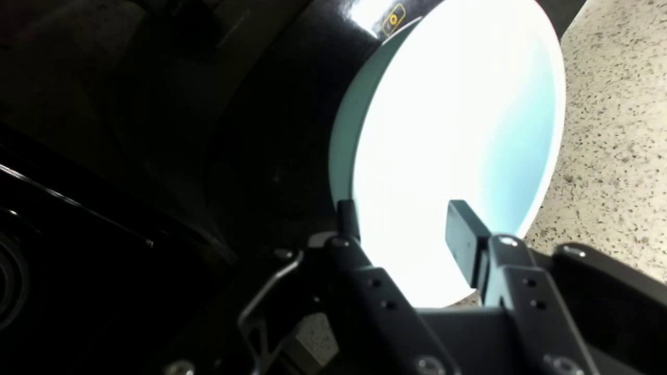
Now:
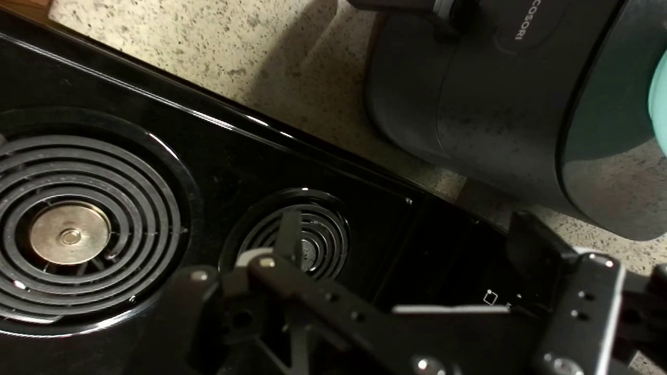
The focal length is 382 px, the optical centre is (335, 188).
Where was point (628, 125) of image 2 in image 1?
[315, 171]
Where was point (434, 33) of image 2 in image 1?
[168, 35]
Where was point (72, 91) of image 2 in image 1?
out of view
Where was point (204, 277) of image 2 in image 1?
on the gripper
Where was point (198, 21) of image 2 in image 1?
out of view
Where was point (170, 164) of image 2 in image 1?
out of view
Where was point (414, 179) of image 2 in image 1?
[182, 221]
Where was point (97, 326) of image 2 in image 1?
out of view
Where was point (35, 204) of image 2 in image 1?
out of view
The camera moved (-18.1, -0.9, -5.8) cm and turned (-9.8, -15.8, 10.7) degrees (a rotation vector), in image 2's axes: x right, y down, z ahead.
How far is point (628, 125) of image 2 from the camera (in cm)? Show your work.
Match in image 1: (315, 171)
Lens distortion: small
Without the rotation = (315, 171) rotated by (9.8, 15.8, -10.7) degrees = (413, 97)
Shift in x = 413 - 628 = -215 px
Pixels from centre = 413 - 335 = 78 px
Depth = (focal length × move right - pixels from centre × move ahead) / shift = (382 × (-18.1) - 78 × (-5.8)) / (-215) = (-6914.2 - (-452.4)) / (-215) = -6461.8 / (-215) = 30.1 cm
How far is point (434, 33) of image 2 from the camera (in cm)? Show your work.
Match in image 1: (168, 35)
Lens distortion: small
Without the rotation = (168, 35) rotated by (9.8, 15.8, -10.7) degrees = (244, -4)
Shift in x = 244 - 434 = -190 px
Pixels from centre = 244 - 335 = -91 px
Depth = (focal length × move right - pixels from centre × move ahead) / shift = (382 × (-18.1) - (-91) × (-5.8)) / (-190) = (-6914.2 - 527.8) / (-190) = -7442 / (-190) = 39.2 cm
